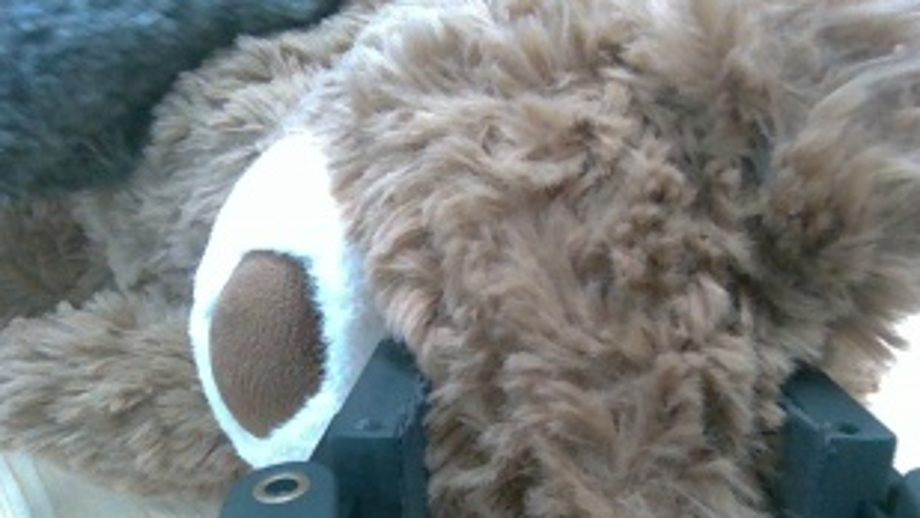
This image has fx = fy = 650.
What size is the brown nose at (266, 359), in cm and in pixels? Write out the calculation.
True size ≈ 2.9 cm
Edge pixels: (266, 251), (266, 433)
Apparent size = 433 - 251 = 182 px
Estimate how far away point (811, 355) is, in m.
0.079
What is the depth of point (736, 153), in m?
0.074
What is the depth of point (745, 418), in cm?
7.5
